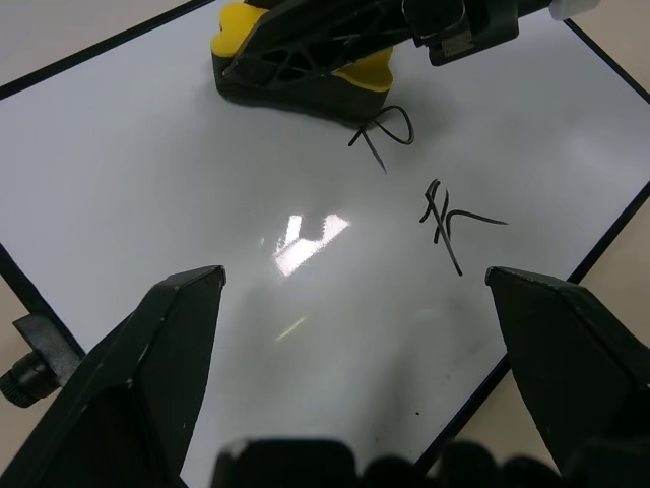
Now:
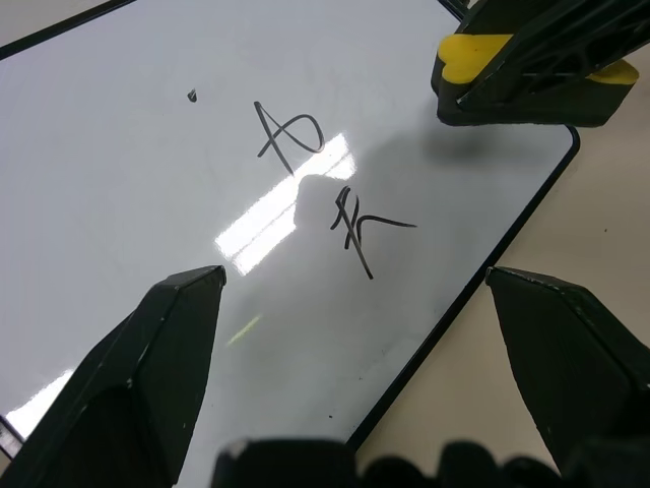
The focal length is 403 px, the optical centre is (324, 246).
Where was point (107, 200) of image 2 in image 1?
[204, 184]
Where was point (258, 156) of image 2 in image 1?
[348, 145]
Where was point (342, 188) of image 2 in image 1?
[432, 181]
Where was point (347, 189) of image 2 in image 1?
[437, 182]
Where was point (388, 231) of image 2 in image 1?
[478, 226]
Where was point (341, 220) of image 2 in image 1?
[430, 213]
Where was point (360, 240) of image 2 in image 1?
[449, 235]
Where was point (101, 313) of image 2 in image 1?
hidden
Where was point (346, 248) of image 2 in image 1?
[435, 242]
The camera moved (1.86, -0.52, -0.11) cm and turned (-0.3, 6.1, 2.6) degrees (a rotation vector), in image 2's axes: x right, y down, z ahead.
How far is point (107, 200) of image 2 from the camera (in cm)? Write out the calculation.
In image 1: (204, 184)
Lens distortion: small
With the camera's turn undone = (204, 184) rotated by (0.3, -6.1, -2.6) degrees = (153, 186)
Disparity in x = 153 − 107 = 46 px
Pixels from centre = 153 − 324 = -171 px
Depth = (focal length × move right − pixels from centre × move ahead) ÷ disparity = (403 × 1.86 − (-171) × (-0.11)) ÷ 46 = (749.58 − 18.81) ÷ 46 = 730.77 ÷ 46 = 15.9 cm
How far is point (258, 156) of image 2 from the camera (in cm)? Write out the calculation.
In image 1: (348, 145)
Lens distortion: small
With the camera's turn undone = (348, 145) rotated by (0.3, -6.1, -2.6) degrees = (300, 143)
Disparity in x = 300 − 258 = 42 px
Pixels from centre = 300 − 324 = -24 px
Depth = (focal length × move right − pixels from centre × move ahead) ÷ disparity = (403 × 1.86 − (-24) × (-0.11)) ÷ 42 = (749.58 − 2.64) ÷ 42 = 746.94 ÷ 42 = 17.8 cm
